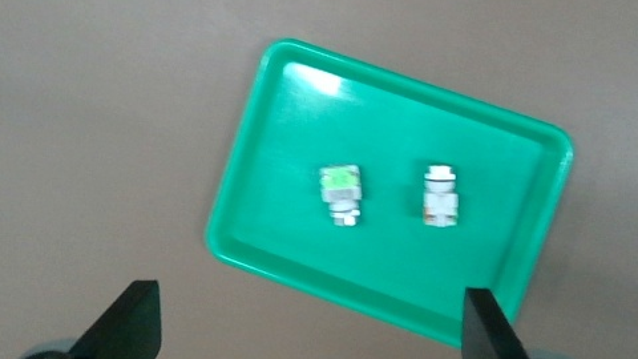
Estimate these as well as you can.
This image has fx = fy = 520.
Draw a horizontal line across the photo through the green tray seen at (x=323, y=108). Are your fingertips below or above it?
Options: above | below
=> below
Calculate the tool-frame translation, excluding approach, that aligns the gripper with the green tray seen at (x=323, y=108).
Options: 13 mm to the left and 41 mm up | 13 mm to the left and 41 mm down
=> 13 mm to the left and 41 mm up
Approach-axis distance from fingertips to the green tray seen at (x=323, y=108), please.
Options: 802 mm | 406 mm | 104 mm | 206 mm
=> 406 mm
